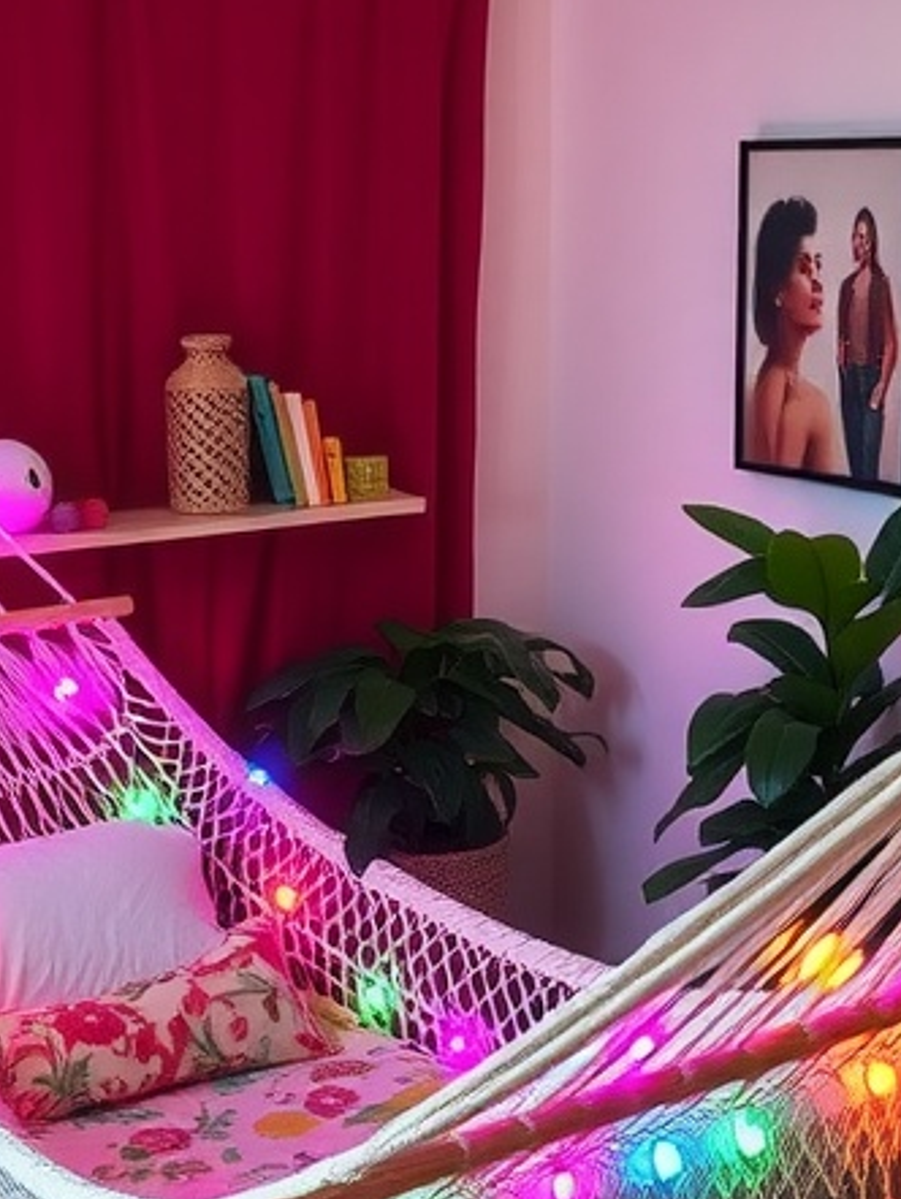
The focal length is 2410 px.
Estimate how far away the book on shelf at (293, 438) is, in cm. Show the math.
Opposite edges: (281, 389), (306, 507)
Physical size ≈ 18.1 cm
Apparent size = sqrt((306 - 281)^2 + (507 - 389)^2) = 121 px
Distance from the camera = focal length * physical size / apparent size = 2410 * 18.1 / 121 = 360.5 cm
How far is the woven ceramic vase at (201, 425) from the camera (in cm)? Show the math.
Opposite edges: (203, 333), (210, 517)
Physical size ≈ 26.8 cm
Apparent size = sqrt((210 - 203)^2 + (517 - 333)^2) = 184 px
Distance from the camera = focal length * physical size / apparent size = 2410 * 26.8 / 184 = 351.0 cm
